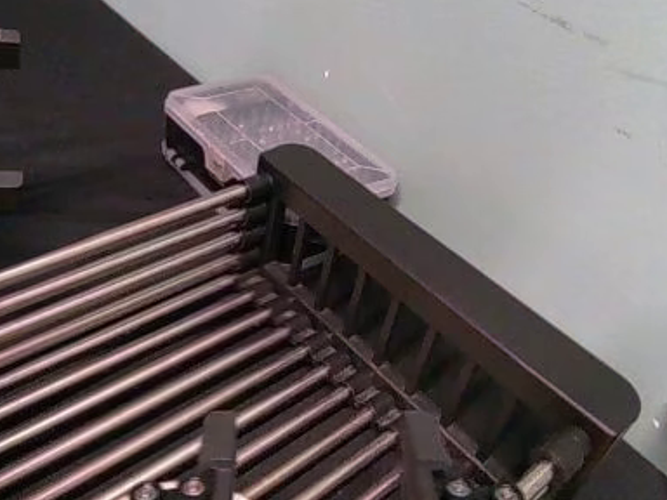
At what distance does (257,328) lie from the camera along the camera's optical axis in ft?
1.235

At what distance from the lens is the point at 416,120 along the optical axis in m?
0.433

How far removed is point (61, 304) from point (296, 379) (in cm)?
12.3

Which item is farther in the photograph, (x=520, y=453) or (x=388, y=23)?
(x=388, y=23)

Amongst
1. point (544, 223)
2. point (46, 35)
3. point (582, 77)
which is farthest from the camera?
point (46, 35)

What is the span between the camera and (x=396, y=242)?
0.324m

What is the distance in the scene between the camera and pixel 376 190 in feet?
1.398

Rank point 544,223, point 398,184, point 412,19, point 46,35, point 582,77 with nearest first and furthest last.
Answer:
1. point 582,77
2. point 544,223
3. point 412,19
4. point 398,184
5. point 46,35

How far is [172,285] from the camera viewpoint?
0.363m

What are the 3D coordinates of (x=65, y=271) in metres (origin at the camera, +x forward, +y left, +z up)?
(0.309, 0.124, -0.010)

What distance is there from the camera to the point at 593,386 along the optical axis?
10.70 inches

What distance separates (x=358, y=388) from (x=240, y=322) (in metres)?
0.073

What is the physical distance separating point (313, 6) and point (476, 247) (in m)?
0.204

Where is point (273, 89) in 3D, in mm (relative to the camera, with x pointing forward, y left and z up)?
(514, 46, 122)

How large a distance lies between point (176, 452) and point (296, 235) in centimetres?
14.4

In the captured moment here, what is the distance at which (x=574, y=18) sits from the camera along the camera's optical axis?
333mm

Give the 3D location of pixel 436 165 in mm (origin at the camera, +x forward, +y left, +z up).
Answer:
(431, -64, 53)

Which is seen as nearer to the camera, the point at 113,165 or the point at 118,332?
the point at 118,332

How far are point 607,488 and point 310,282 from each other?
18.4 centimetres

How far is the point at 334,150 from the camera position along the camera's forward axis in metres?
0.448

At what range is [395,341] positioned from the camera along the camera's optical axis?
34.5cm

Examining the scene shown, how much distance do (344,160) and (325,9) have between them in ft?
0.370

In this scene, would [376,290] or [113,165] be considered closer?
[376,290]
